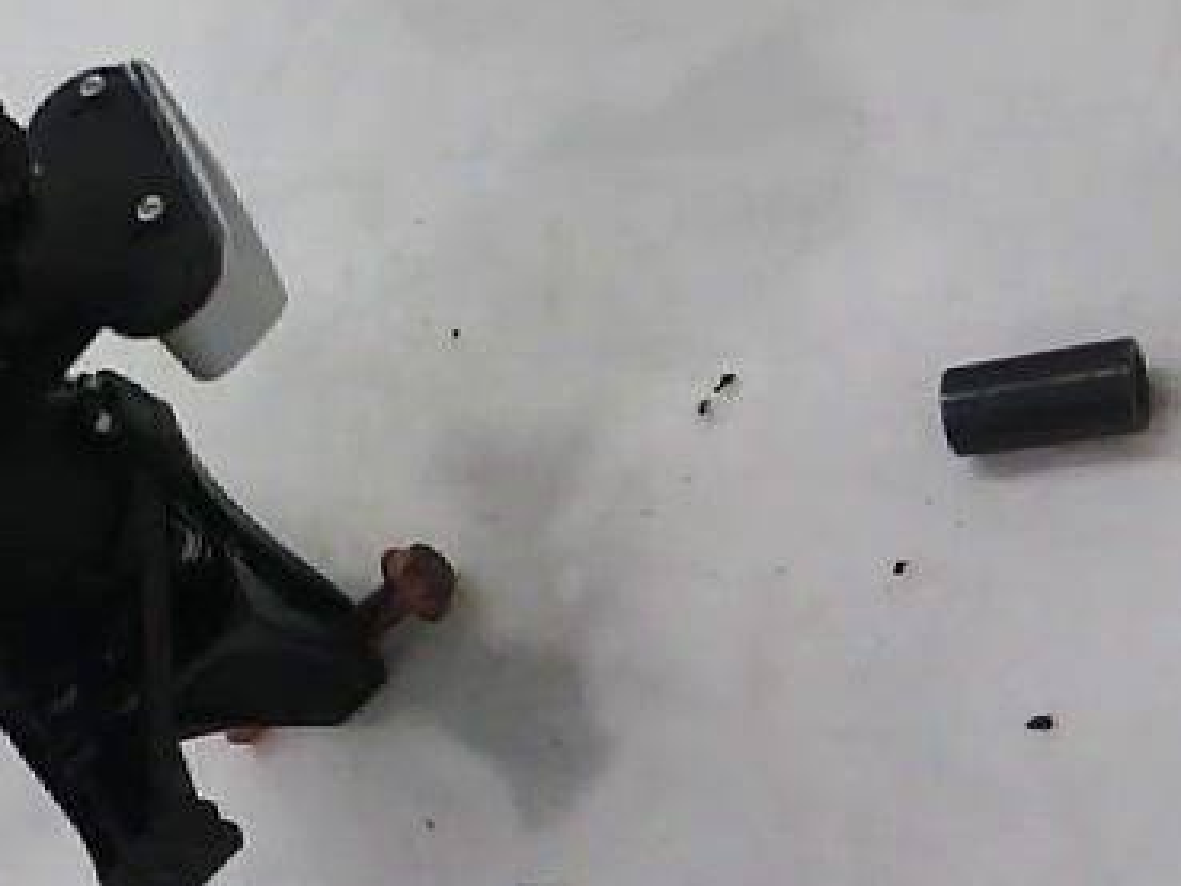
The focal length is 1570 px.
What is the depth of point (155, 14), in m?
0.529
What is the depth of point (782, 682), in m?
0.326
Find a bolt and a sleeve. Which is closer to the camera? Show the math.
Bolt: at (414, 570), depth ≈ 36.8 cm
Sleeve: at (1048, 391), depth ≈ 29.5 cm
Compare the depths: 29.5 < 36.8
Closer: sleeve
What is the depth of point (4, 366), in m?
0.267
